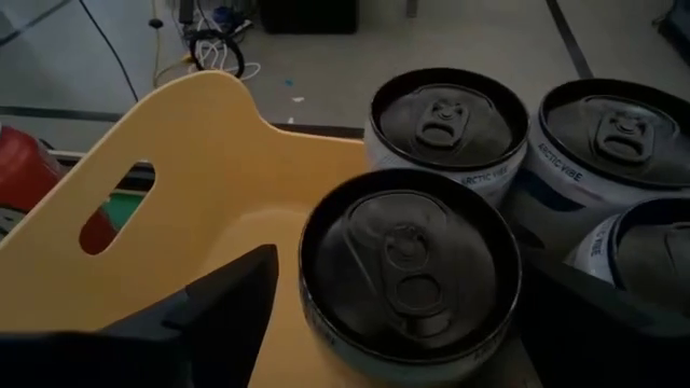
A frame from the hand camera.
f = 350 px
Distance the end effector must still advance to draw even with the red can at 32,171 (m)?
roughly 0.089 m

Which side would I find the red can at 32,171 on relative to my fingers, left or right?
left

